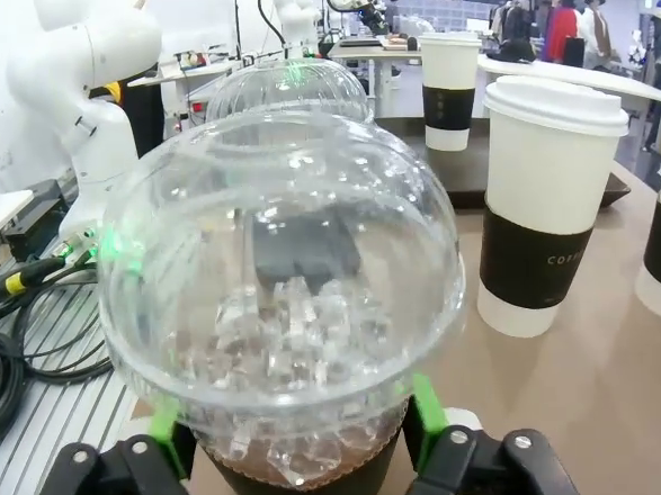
[request] Work out whether the spot at pixel x=347, y=261 or the spot at pixel x=139, y=25 is the more distant one.
[reply] The spot at pixel x=139, y=25.
[request] Work out whether the spot at pixel x=612, y=317 or the spot at pixel x=168, y=194 is the more distant one.
[reply] The spot at pixel x=612, y=317.
[request] Work out whether the spot at pixel x=546, y=315 or the spot at pixel x=122, y=451 is the more distant one.
[reply] The spot at pixel x=546, y=315.
[request] please estimate depth for the spot at pixel x=603, y=51
[reply] About 3.739 meters.
[request] How far apart are the spot at pixel x=168, y=194 and the spot at pixel x=347, y=261 in real space, point to point?
[reply] About 0.049 meters.
[request] How far is the spot at pixel x=546, y=315 away from the spot at pixel x=122, y=451?
[reply] About 0.262 meters.
